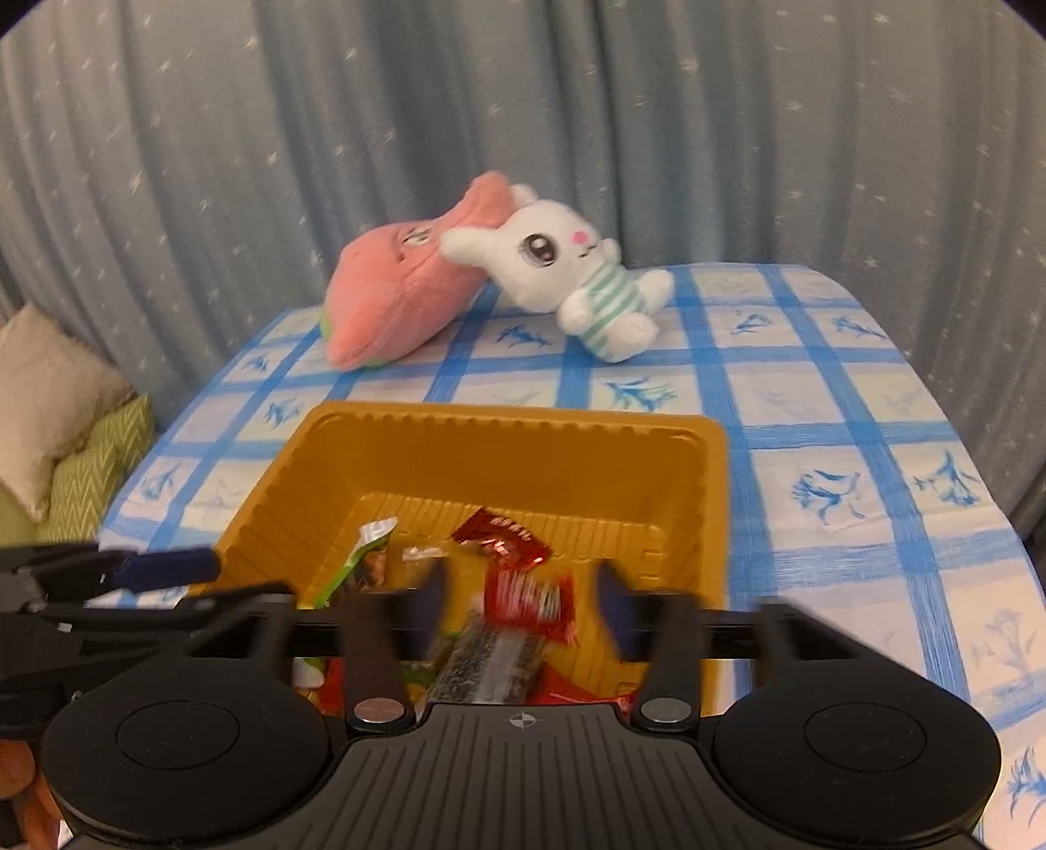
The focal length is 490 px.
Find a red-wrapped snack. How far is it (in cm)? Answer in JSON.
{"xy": [510, 547], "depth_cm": 27.7}
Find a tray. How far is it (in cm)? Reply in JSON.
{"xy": [629, 488], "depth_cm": 27.6}
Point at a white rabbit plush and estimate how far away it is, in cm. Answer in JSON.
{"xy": [546, 255], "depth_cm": 36.2}
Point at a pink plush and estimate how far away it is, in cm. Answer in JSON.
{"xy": [393, 293], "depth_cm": 41.3}
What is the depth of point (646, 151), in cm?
50.8
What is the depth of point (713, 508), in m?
0.210
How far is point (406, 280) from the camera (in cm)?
41.8
